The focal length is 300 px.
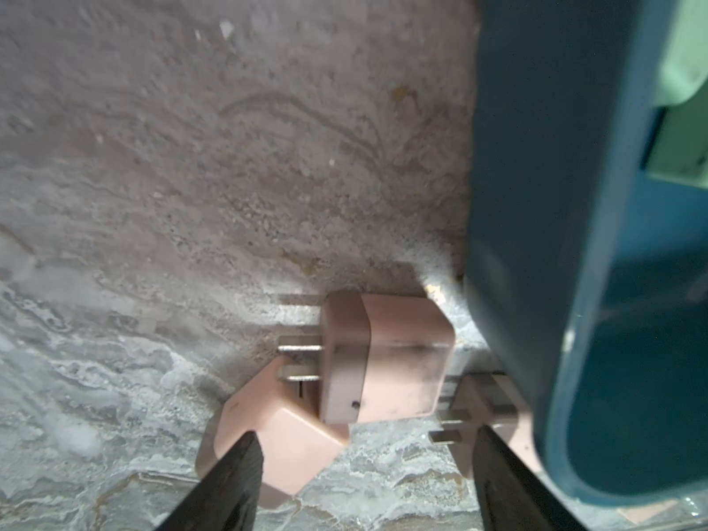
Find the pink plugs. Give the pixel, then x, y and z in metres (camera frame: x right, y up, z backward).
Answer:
(387, 359), at (0.011, -0.029, -0.098)

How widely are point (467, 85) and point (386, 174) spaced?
36 millimetres

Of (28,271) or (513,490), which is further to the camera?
(28,271)

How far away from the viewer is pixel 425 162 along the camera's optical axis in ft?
0.332

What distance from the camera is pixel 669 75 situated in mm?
72

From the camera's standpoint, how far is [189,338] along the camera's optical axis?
11.5 cm

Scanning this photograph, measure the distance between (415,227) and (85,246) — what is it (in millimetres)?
108

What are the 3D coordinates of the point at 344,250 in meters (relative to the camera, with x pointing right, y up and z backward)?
(-0.003, 0.005, -0.110)

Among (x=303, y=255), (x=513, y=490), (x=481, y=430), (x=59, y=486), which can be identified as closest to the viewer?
(x=513, y=490)

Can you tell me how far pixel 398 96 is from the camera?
92 millimetres

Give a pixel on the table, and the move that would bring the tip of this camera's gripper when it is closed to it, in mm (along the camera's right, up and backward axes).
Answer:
(134, 184), offset (-70, 75, 1)

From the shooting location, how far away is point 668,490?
79mm

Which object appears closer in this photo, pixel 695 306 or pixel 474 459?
pixel 474 459

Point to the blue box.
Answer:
(548, 184)

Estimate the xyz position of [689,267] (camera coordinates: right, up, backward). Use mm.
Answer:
(155, -1, -129)

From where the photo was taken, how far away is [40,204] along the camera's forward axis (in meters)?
0.092

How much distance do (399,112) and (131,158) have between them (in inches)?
3.18

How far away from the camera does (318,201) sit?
10.2cm

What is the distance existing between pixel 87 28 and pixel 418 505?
0.799 feet

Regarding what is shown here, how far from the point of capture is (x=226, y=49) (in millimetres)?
83
